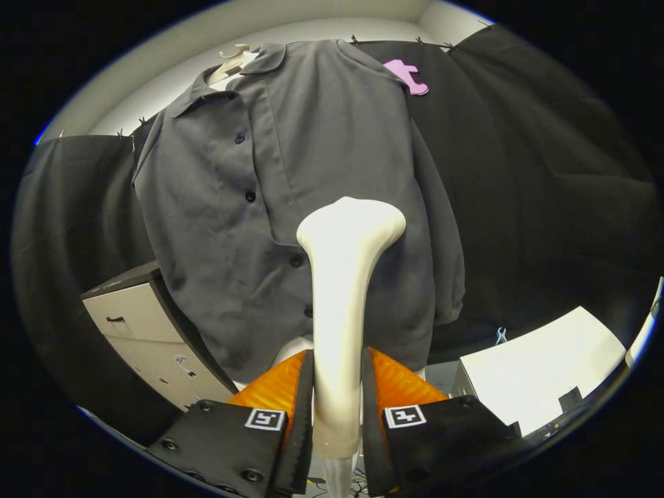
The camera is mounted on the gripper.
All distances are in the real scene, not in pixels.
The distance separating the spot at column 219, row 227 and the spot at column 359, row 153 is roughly 206 millimeters.
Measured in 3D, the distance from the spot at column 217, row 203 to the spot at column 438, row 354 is 1412 millimeters.
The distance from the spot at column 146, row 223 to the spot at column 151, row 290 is 137 millimeters.
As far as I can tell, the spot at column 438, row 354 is 1122 millimeters from the camera.
